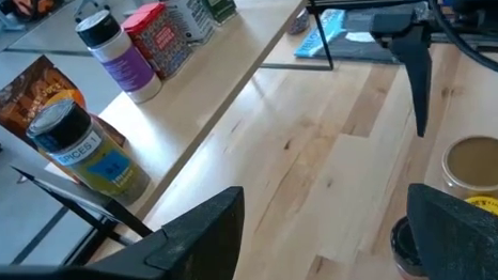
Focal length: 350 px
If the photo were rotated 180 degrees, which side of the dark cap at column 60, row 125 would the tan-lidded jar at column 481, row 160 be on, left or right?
Left
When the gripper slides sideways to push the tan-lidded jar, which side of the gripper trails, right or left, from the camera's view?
Left
